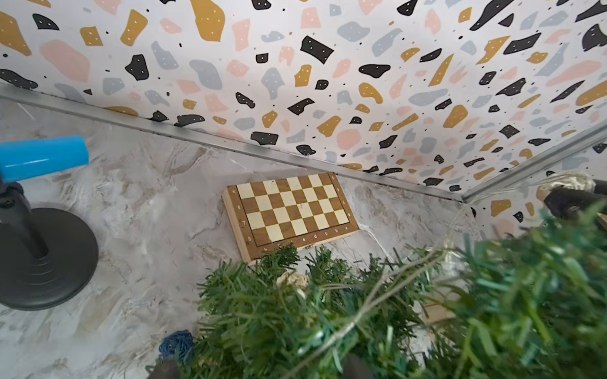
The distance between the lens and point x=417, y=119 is 62.3 centimetres.
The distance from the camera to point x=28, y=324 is 27.3 centimetres.
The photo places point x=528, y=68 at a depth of 55.9 centimetres.
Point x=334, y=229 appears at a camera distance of 53.6 centimetres.
